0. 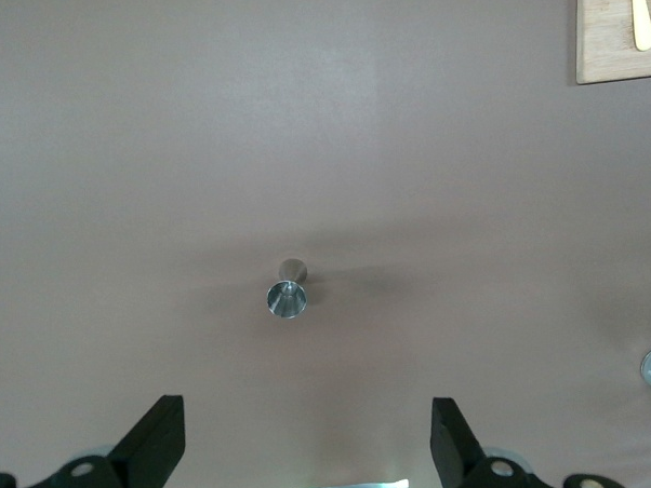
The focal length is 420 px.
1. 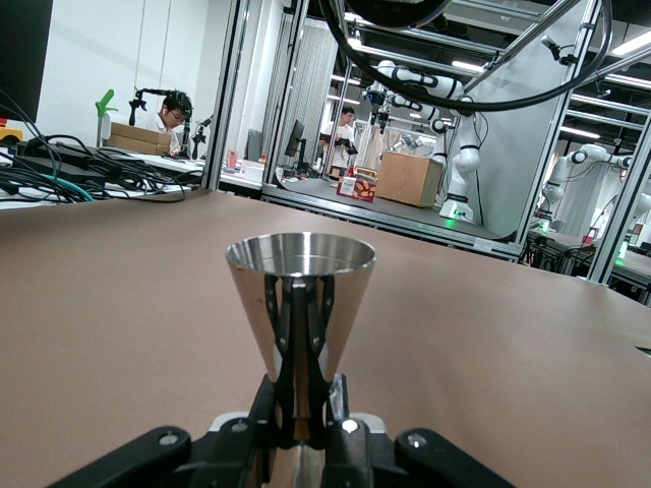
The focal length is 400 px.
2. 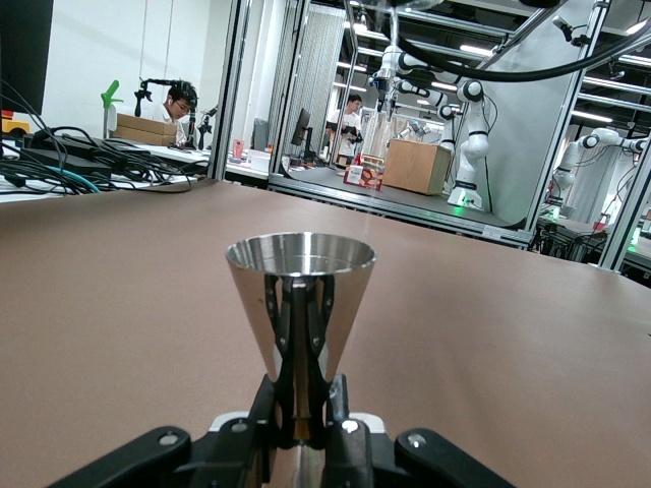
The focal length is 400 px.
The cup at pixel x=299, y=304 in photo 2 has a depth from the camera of 106mm.
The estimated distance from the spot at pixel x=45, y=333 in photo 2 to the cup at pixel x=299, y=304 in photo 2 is 253mm.
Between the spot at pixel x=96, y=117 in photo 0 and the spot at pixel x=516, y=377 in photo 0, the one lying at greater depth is the spot at pixel x=516, y=377 in photo 0.
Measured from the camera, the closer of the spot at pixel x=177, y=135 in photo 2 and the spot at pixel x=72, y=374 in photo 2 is the spot at pixel x=72, y=374 in photo 2.
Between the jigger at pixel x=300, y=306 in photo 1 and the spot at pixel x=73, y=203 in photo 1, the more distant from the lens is the spot at pixel x=73, y=203 in photo 1.
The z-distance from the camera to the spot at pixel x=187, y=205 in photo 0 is 592mm.
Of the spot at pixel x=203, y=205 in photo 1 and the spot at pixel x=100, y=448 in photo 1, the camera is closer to the spot at pixel x=100, y=448 in photo 1.
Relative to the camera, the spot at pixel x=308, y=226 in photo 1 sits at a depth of 988mm.
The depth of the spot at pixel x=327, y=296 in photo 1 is 106mm.
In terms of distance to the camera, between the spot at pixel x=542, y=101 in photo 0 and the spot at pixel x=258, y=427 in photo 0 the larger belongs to the spot at pixel x=258, y=427 in photo 0.
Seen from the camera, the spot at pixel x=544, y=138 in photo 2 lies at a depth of 1825mm.
